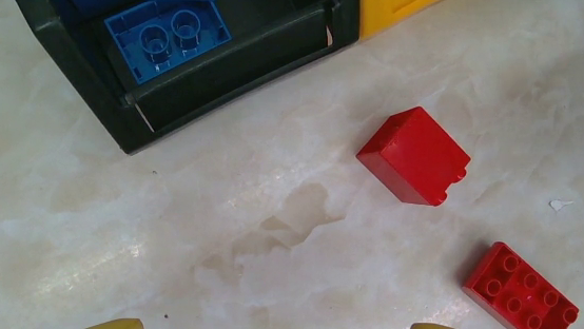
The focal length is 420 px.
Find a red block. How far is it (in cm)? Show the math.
Position in the image: (504, 285)
Edge pixels: (502, 323), (541, 276)
Span in pixels = sqrt((541 - 502)^2 + (323 - 276)^2) = 61 px
True span: about 3.3 cm
Depth = focal length * true span / span in pixels = 420 * 3.3 / 61 = 22.7 cm
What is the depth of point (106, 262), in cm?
20.8
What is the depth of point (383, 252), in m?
0.232
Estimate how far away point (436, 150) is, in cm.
20.2
